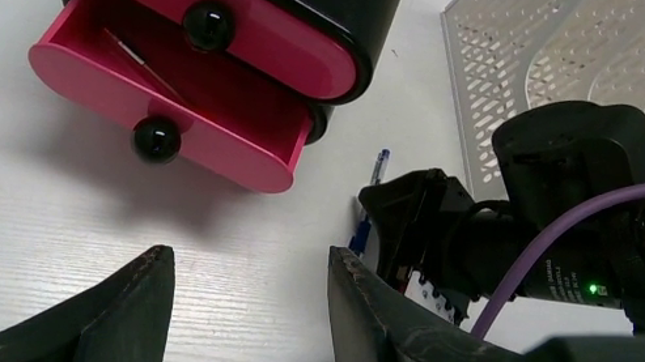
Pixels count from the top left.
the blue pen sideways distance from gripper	right 0.09 m
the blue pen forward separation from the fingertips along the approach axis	0.18 m
